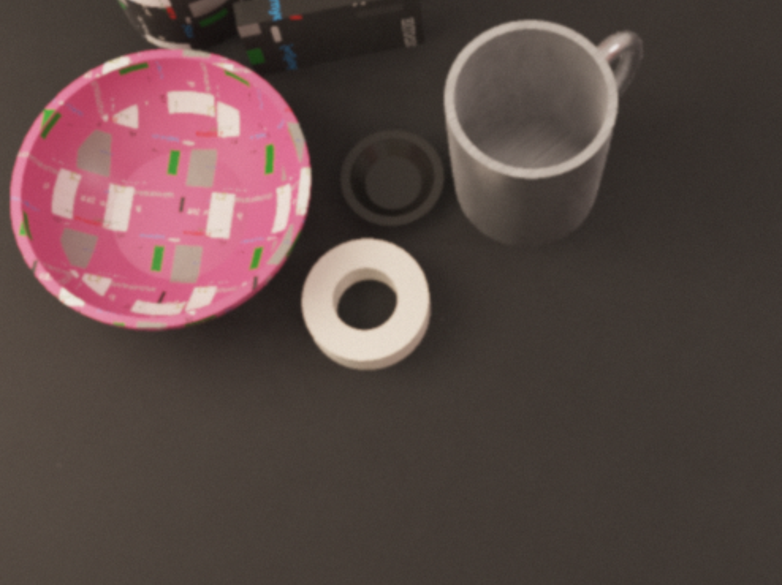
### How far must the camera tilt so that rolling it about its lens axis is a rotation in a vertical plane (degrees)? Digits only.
73

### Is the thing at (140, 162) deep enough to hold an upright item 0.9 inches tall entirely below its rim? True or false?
True.

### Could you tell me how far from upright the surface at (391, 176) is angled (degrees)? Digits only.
90

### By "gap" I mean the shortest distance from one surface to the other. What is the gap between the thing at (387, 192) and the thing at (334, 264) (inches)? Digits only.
0.4

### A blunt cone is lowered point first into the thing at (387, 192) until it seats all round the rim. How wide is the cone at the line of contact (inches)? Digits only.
1.7

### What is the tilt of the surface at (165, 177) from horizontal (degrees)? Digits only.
0

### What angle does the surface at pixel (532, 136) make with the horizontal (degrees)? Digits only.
0

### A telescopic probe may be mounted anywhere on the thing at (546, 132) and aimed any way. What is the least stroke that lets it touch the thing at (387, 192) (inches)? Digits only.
0.2

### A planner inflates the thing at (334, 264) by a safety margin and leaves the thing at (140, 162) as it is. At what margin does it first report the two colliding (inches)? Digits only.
0.6

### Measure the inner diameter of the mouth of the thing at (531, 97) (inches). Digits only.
2.7

